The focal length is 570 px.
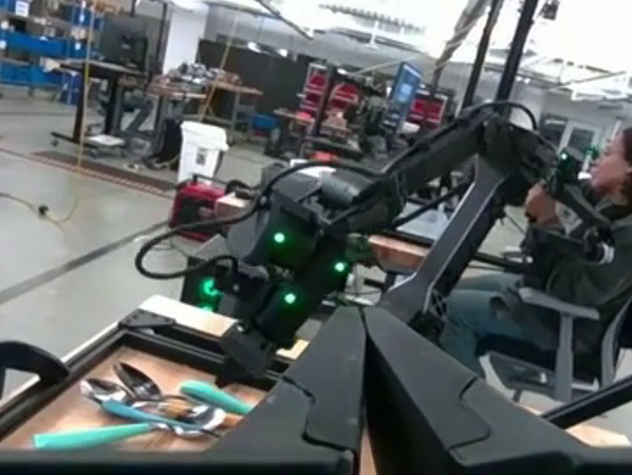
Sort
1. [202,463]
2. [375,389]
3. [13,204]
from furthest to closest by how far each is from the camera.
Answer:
[13,204], [375,389], [202,463]

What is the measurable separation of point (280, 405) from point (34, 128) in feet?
20.870

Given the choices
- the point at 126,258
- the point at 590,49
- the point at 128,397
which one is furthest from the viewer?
the point at 590,49

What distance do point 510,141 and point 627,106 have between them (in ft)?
16.484

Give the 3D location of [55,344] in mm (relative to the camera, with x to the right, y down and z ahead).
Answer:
(-1102, 452, 2378)

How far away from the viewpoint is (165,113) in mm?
5490

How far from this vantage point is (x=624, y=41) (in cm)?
471.9

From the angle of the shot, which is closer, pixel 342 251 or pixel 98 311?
pixel 342 251

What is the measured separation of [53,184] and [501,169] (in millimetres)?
4608

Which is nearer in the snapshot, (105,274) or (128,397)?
(128,397)

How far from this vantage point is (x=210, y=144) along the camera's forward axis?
4.886m

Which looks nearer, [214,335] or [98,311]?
[214,335]

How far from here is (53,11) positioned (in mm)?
5200

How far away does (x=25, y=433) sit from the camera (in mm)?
547

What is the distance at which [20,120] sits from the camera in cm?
556.1

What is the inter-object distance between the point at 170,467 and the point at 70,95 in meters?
6.250

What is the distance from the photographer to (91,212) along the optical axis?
415.9cm

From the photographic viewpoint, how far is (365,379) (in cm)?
8.4

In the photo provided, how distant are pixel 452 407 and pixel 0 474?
0.158ft

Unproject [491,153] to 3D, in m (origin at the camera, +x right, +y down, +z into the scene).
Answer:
(0.206, -0.099, 0.668)

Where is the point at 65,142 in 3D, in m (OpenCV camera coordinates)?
(-2.545, -0.960, 5.721)

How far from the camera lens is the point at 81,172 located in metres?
5.194

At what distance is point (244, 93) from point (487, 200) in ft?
15.862
